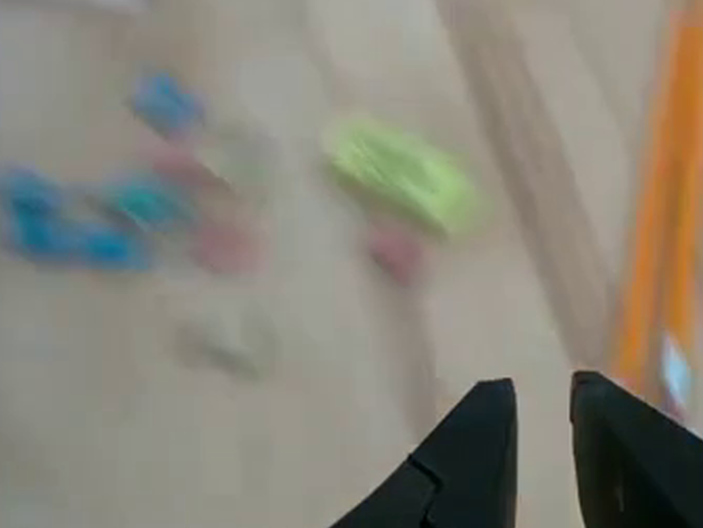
Compute the depth of the point at (84,207) in camera coordinates. Tell me briefly. Answer: Somewhere near 22.4cm.
how far the point at (568,142) from the point at (316,422)
Tell me briefly. Answer: Looks like 12.2cm.
In terms of distance to the camera, which is greater: the point at (172,522) or the point at (282,59)? Tell me briefly. Answer: The point at (282,59).
Which lies at the greater depth: the point at (243,38) or the point at (316,422)? Tell me briefly. Answer: The point at (243,38).
Depth to the point at (245,309), please. Tell me briefly. Answer: It's roughly 20.3cm from the lens.
